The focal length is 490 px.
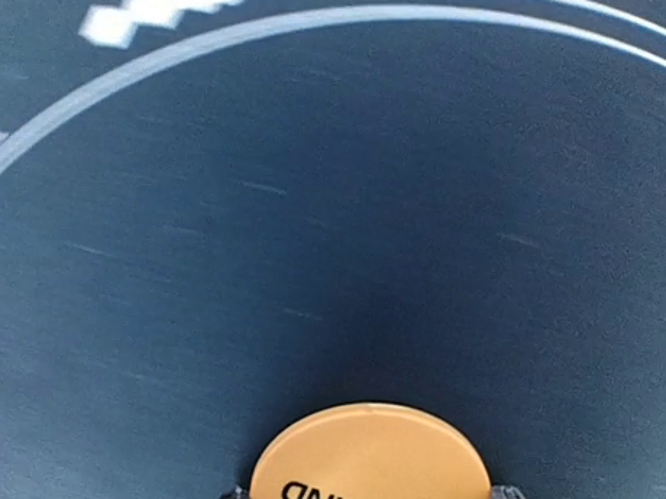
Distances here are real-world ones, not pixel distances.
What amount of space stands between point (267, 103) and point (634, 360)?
3.36 inches

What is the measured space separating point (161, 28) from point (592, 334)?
0.329 ft

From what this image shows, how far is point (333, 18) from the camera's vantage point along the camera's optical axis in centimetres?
8.0

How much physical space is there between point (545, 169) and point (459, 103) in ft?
0.063

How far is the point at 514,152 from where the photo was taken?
3.16 inches

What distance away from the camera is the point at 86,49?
8.5cm

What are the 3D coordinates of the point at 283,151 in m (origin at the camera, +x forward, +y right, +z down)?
(0.084, -0.009, -0.017)

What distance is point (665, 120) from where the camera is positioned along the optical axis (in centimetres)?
7.6

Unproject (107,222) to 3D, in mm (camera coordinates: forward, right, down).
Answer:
(89, -44, -5)

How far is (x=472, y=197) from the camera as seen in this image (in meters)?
0.082

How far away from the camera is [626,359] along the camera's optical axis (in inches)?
3.25

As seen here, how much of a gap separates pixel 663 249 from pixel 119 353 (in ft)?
0.359

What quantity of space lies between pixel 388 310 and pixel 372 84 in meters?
0.039

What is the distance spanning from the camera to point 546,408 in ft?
0.280

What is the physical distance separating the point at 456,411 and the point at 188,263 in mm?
57

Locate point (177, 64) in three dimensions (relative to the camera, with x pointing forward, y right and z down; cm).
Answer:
(8.4, -2.9, -3.4)

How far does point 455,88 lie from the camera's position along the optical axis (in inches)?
3.14

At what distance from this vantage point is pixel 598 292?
8.2 centimetres
